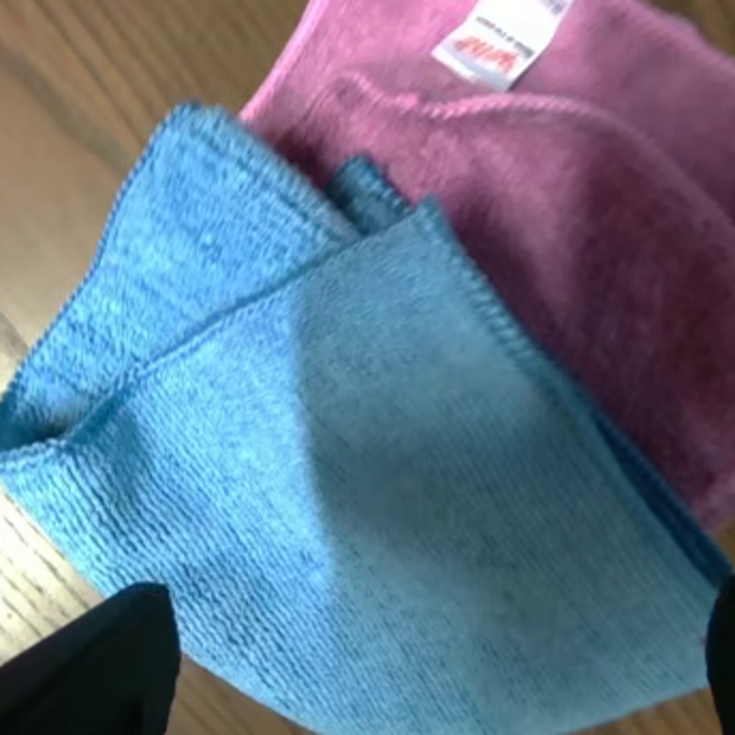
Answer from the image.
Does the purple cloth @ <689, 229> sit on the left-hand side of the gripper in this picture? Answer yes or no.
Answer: No
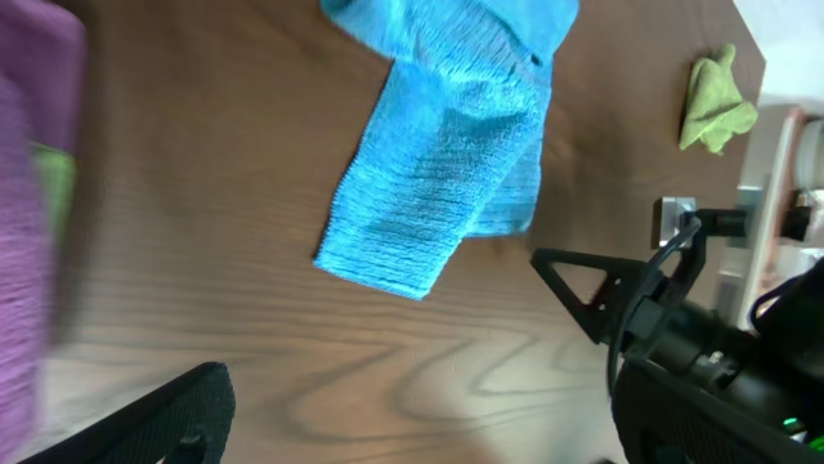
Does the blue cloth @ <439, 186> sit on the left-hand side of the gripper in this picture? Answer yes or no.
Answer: No
